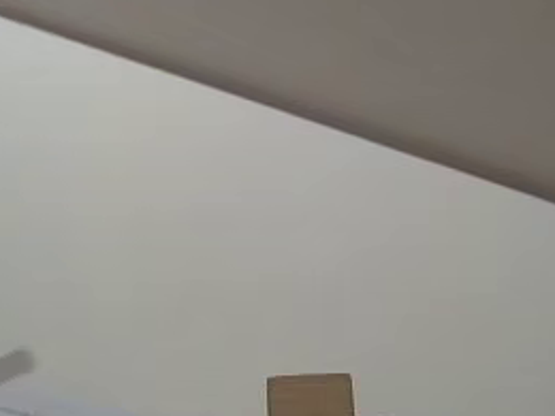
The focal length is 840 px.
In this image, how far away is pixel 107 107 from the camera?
443 mm

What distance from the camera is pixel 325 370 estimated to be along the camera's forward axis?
34.0 centimetres

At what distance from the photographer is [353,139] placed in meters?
0.45

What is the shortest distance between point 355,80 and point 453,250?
121 millimetres

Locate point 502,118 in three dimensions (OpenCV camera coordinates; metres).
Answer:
(0.117, -0.047, 0.436)

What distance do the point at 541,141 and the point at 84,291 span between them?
0.793ft

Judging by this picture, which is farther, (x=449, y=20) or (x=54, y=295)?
(x=449, y=20)

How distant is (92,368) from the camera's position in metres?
0.34

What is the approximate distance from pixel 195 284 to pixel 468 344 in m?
0.12

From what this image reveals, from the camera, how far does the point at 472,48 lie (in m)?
0.42

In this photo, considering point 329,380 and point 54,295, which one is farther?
point 54,295

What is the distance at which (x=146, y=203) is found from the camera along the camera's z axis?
1.298 feet

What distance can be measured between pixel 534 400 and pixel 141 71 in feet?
0.88

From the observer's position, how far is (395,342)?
35.3 cm

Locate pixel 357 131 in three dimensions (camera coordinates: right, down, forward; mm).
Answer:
(46, -43, 479)

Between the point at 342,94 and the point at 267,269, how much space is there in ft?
0.46

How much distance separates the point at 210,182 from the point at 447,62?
138mm

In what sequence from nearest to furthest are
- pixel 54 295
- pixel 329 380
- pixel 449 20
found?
pixel 329 380, pixel 54 295, pixel 449 20

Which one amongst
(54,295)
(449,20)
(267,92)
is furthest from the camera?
(267,92)

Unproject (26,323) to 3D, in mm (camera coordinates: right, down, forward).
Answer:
(-104, 48, 348)

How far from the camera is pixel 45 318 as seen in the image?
1.148 feet

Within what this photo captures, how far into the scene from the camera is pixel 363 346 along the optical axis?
0.35 meters

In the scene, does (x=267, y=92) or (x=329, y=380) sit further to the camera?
(x=267, y=92)
